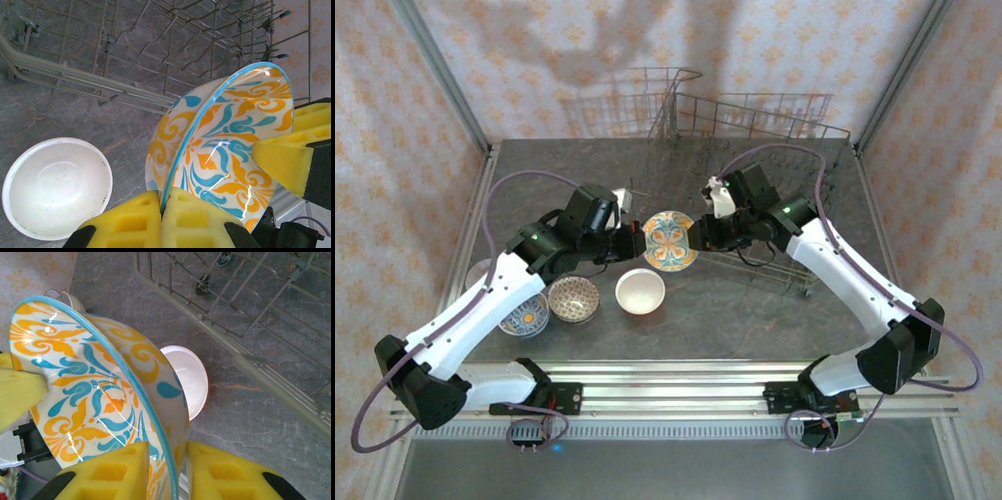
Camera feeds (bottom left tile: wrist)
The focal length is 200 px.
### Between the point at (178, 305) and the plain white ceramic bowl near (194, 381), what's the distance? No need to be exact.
About 0.17 metres.

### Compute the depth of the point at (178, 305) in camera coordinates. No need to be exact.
About 0.18 metres.

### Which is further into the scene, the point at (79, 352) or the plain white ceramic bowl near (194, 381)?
The plain white ceramic bowl near (194, 381).

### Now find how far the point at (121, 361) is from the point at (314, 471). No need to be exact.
About 0.30 metres.

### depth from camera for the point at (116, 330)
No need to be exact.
About 0.07 metres.

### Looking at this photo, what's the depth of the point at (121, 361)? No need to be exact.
About 0.06 metres.

